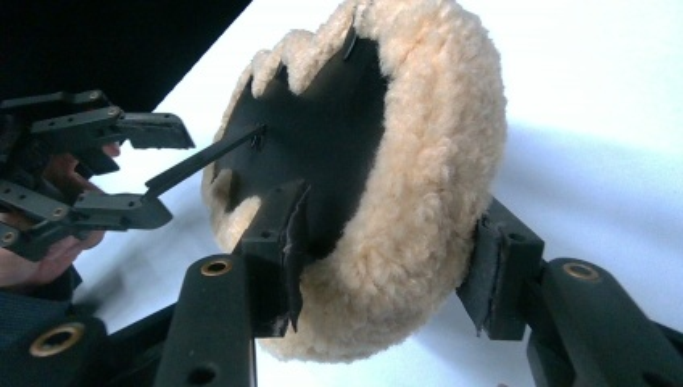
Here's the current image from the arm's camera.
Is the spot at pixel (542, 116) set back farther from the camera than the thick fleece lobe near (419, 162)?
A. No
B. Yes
B. Yes

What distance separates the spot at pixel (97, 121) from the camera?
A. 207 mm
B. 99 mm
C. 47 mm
A. 207 mm

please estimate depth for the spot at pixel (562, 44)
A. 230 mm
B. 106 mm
A. 230 mm

